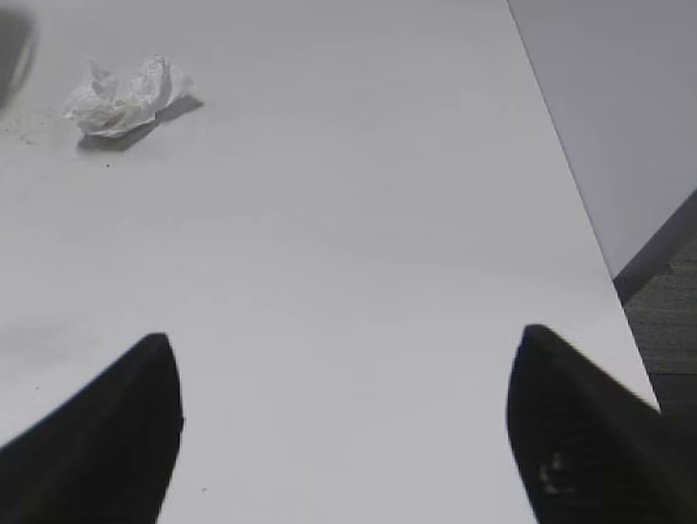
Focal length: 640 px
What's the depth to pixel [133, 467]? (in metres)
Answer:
0.098 m
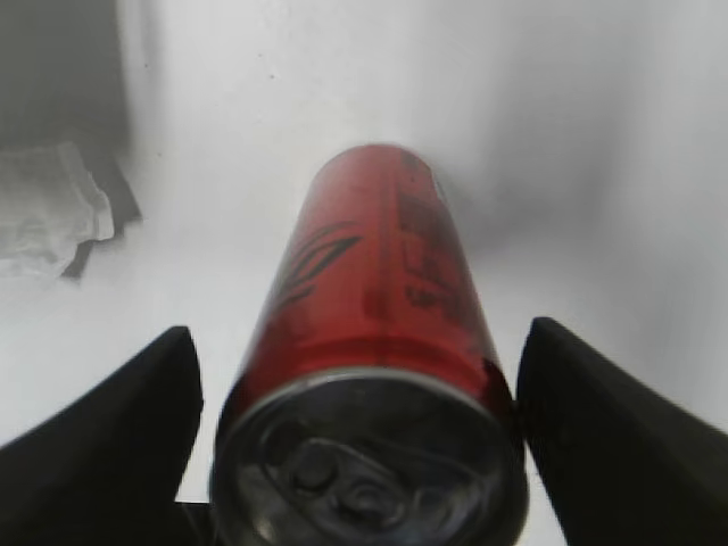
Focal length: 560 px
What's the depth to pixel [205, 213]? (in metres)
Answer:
0.212 m
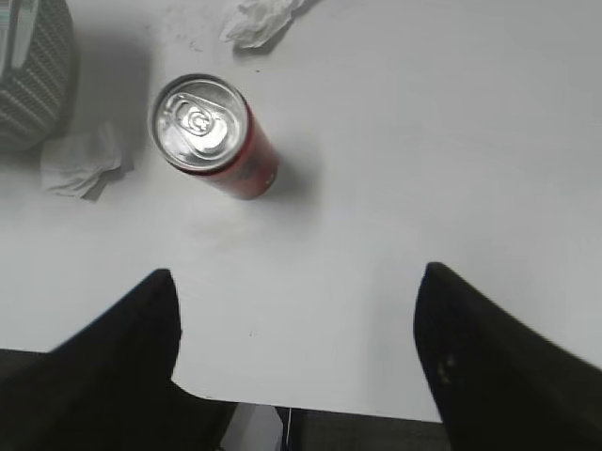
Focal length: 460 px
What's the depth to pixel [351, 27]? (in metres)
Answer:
0.381 m
